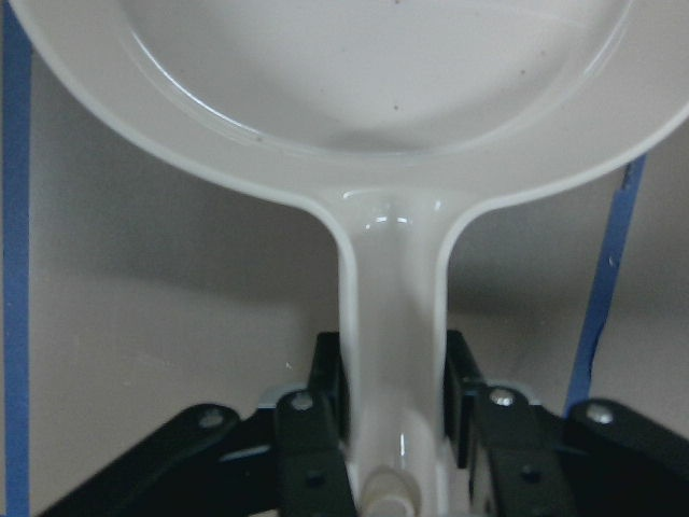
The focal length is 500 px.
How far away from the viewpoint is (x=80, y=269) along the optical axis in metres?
0.20

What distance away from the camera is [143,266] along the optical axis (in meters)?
0.20

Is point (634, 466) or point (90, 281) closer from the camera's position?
point (634, 466)

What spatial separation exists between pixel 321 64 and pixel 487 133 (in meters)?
0.06

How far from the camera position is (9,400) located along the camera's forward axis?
19.9 cm

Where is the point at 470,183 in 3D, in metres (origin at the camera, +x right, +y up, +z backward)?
(0.037, 0.022, -0.151)

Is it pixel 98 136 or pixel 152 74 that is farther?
pixel 98 136

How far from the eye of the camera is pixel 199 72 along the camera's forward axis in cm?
17.1

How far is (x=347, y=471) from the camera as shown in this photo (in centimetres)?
8.5

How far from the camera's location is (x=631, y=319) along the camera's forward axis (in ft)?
0.70

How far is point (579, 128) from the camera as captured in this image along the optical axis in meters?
0.16

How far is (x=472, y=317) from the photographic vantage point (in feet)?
0.68

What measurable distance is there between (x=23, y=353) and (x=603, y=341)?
0.786 feet

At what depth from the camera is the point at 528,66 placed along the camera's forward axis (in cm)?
17.9

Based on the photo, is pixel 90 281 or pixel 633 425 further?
pixel 90 281

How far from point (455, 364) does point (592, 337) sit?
0.371 ft

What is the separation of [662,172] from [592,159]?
89 millimetres

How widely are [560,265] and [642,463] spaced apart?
0.413ft

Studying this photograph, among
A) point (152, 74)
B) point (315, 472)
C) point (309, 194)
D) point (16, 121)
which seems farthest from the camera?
point (16, 121)

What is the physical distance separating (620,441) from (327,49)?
14.7 cm

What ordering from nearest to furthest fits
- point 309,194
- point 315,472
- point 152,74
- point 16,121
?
1. point 315,472
2. point 309,194
3. point 152,74
4. point 16,121

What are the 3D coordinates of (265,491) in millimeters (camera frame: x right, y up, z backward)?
(-18, -49, -104)

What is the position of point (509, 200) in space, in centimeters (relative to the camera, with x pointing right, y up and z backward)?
(4.5, 1.6, -14.0)
